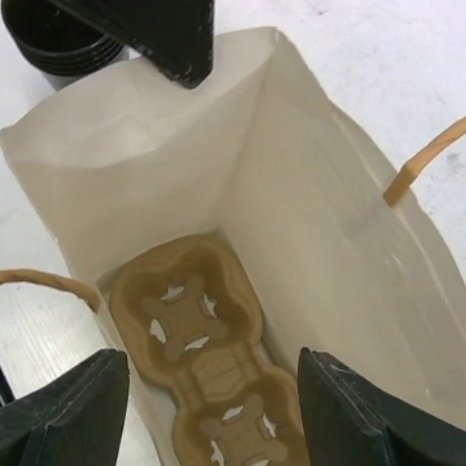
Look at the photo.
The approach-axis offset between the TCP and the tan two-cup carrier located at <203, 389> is 9.3 cm.
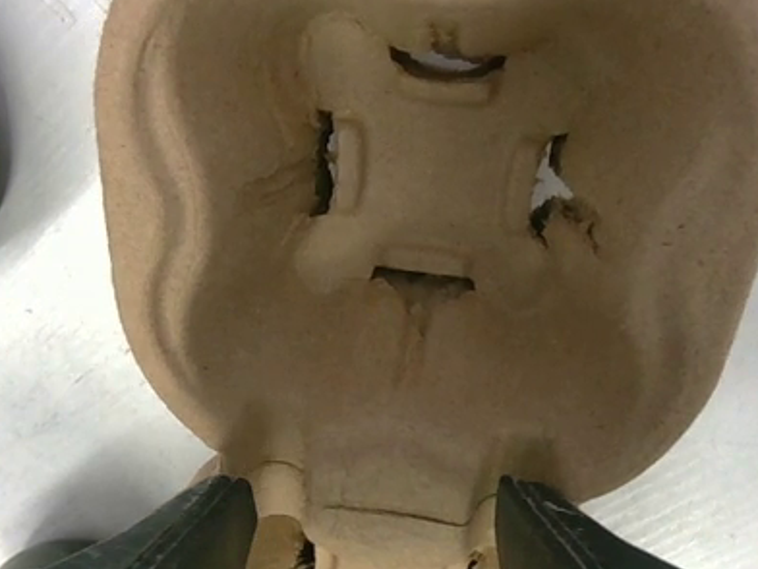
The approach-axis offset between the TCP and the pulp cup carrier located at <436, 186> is 4.9 cm.
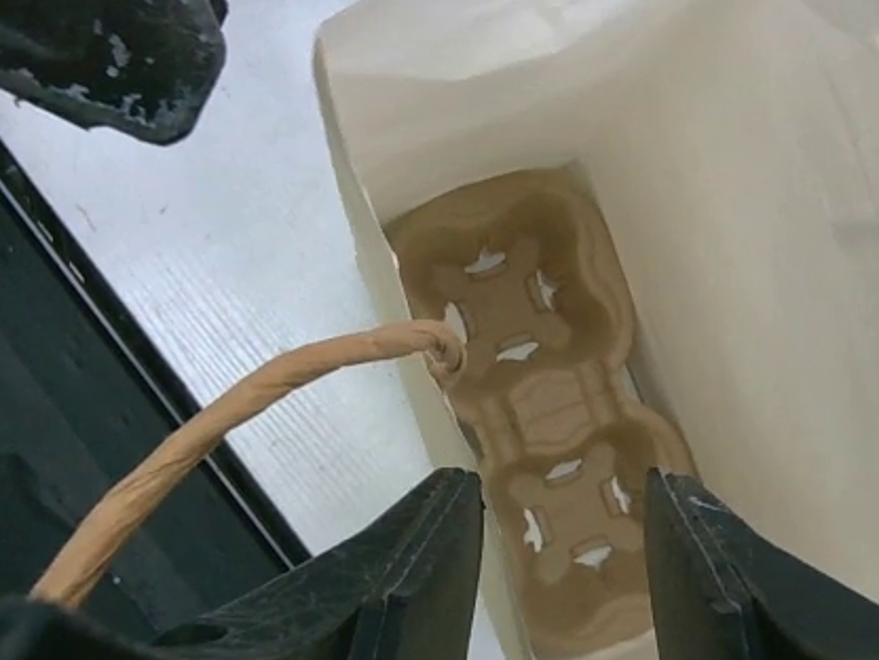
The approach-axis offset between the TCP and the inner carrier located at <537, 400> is 14.5 cm.
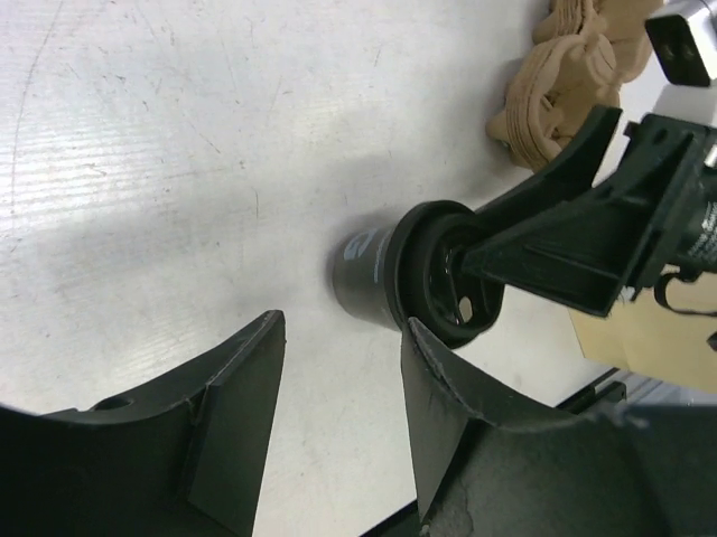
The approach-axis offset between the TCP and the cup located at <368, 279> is 8.3 cm.
